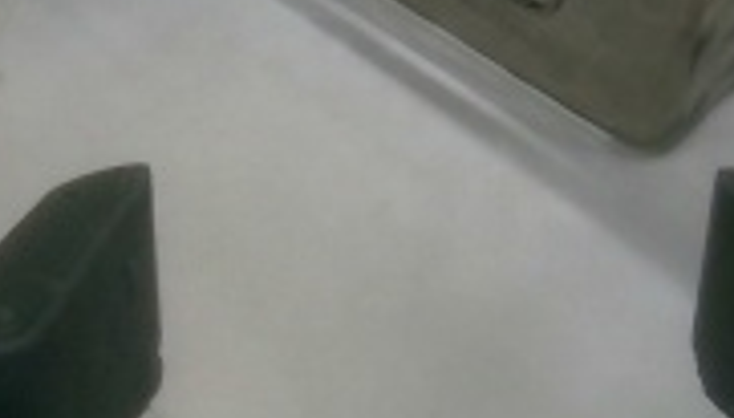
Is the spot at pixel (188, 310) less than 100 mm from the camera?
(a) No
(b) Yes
(a) No
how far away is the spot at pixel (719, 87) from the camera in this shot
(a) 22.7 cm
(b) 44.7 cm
(a) 22.7 cm
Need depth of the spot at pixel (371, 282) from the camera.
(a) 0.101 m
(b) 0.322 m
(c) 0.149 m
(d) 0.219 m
(d) 0.219 m
